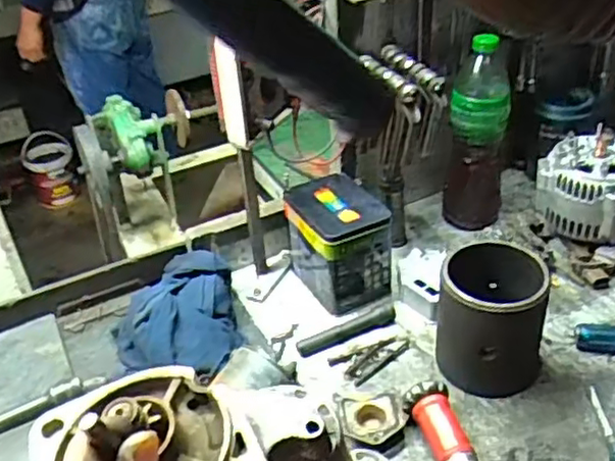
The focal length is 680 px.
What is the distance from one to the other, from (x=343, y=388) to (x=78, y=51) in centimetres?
223.4

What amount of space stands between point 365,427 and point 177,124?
0.691 meters

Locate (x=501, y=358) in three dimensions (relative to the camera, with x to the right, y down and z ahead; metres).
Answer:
(0.204, 0.135, 0.715)

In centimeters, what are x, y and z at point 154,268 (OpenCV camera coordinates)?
(-22.2, 5.6, 99.1)

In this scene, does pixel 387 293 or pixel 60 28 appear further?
pixel 60 28

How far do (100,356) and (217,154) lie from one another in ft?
2.232

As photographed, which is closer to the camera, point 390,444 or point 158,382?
point 158,382

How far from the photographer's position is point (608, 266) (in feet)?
2.922

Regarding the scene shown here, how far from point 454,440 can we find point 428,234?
0.403m

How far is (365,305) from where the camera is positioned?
869 mm

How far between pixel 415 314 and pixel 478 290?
3.88 inches

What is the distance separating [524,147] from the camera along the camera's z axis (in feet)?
3.607

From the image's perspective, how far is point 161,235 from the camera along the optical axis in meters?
1.243

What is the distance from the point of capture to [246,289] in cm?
93.2

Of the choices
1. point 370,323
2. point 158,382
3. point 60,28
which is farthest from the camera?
point 60,28

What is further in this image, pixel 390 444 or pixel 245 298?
pixel 245 298

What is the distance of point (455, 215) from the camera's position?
1001 millimetres

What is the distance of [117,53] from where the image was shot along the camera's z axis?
8.906 feet

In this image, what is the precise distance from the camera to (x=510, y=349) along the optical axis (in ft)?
2.316

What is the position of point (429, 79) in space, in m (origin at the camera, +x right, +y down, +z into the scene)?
(0.146, -0.181, 0.812)

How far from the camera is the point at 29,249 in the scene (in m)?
2.504

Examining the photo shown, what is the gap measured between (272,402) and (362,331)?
0.462 metres

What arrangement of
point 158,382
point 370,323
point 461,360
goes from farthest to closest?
1. point 370,323
2. point 461,360
3. point 158,382
